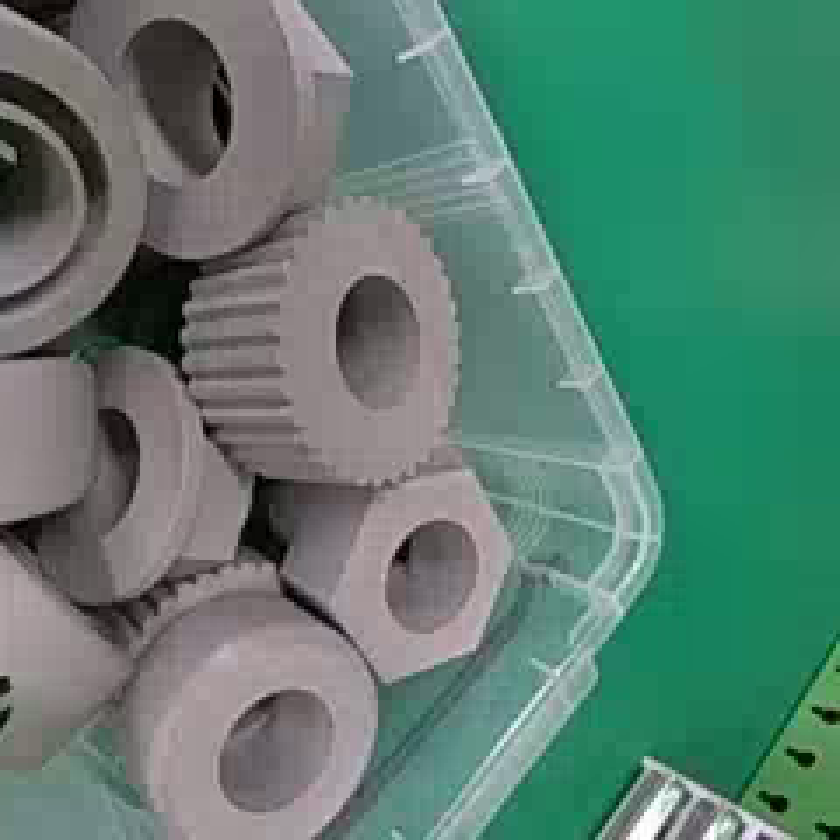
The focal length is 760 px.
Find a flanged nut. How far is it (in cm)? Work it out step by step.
Pixel: (428, 568)
Edge pixels: (297, 590), (509, 564)
Size in pixels = √((509 - 297)² + (590 - 564)²) = 214 px
Physical size ≈ 9.8 cm
Depth = focal length · physical size / size in pixels = 760 · 9.8 / 214 = 34.8 cm
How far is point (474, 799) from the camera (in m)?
0.305
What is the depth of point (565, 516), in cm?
38.2
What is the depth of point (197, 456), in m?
0.268
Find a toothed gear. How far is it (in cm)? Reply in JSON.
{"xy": [320, 316], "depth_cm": 25.5}
